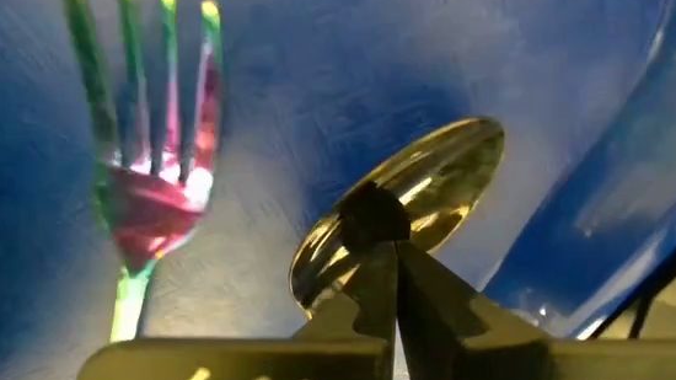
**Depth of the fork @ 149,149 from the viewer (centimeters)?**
8.7 centimeters

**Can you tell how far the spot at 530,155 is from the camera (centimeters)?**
10.2 centimeters

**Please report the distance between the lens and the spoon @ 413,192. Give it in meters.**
0.100 meters

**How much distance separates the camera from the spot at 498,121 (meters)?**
0.095 meters

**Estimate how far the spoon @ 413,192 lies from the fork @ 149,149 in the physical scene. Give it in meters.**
0.062 meters

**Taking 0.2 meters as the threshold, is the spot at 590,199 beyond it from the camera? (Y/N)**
N

